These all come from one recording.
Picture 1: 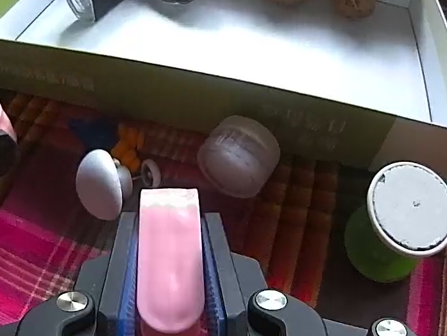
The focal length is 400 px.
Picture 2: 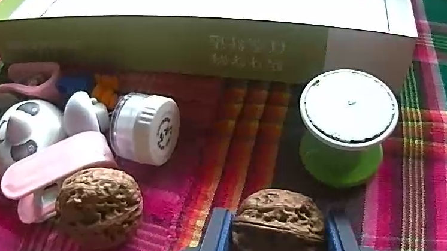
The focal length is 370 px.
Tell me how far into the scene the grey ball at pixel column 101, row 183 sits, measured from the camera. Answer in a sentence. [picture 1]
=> Its depth is about 13.3 cm.
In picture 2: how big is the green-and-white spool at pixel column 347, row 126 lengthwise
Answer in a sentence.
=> I'd guess 4.4 cm.
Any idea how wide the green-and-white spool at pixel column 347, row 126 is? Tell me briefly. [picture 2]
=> About 3.0 cm.
